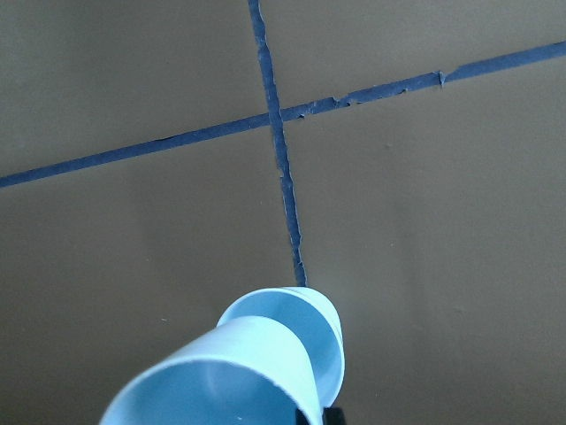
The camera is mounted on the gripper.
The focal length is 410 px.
1. Could you tell me how far apart the spot at column 272, row 334 and the spot at column 286, row 67 really are (mm)? Leave out the unit.
215
2. Could you tell me how far apart the spot at column 412, row 58 and the spot at column 440, row 224 really are (mm)? Leave out the unit.
123
3. Could you tell me how far apart the spot at column 518, row 70 and the spot at column 156, row 191 really are (mm)? Leave out the unit.
287
4. depth of the spot at column 440, row 224
In mm, please. Leave out the unit.
291
